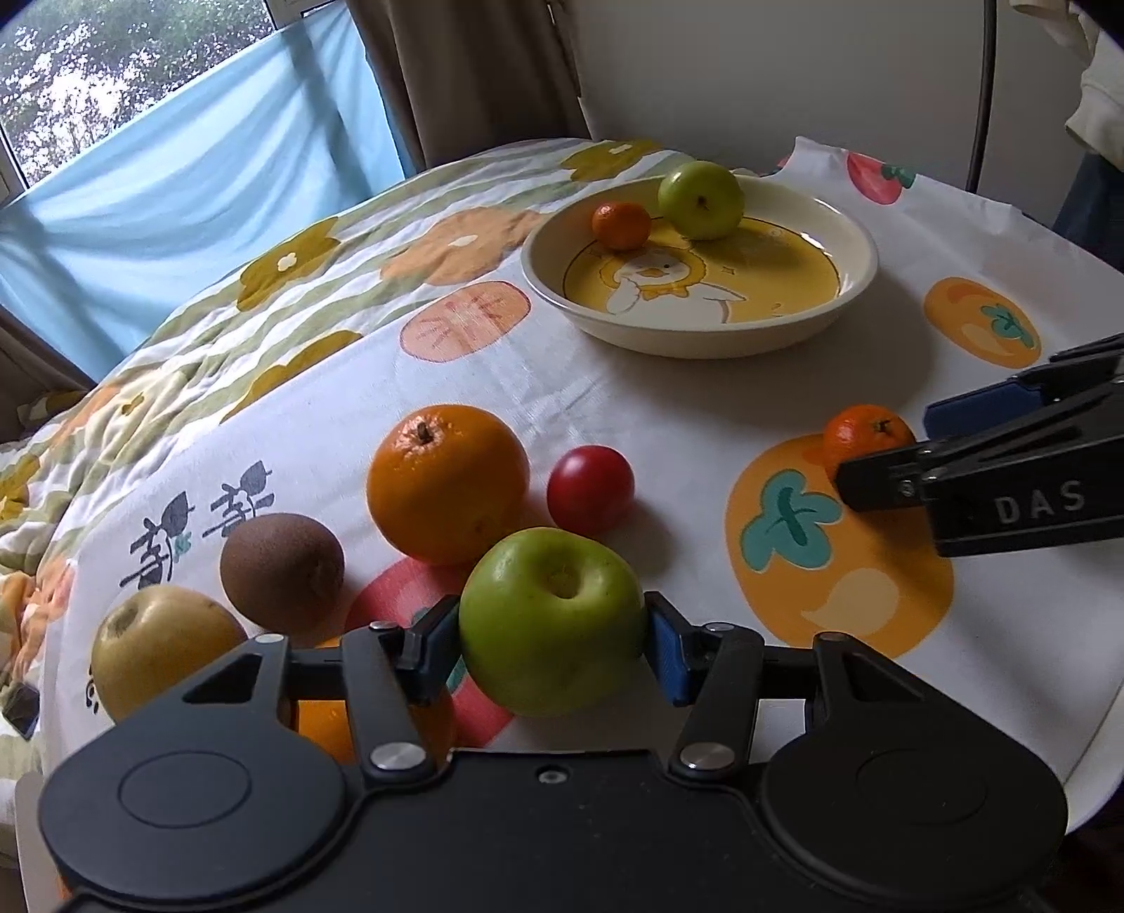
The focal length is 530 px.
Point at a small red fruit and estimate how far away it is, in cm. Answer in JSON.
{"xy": [591, 486], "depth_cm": 18.0}
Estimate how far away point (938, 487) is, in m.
0.102
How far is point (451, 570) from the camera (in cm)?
19.6
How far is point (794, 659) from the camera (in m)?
0.092
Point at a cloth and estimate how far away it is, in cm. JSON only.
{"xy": [482, 74], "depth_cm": 109.4}
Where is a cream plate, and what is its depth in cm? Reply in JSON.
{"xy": [774, 283], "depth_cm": 25.9}
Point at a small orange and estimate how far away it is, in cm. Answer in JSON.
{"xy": [450, 470], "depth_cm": 17.0}
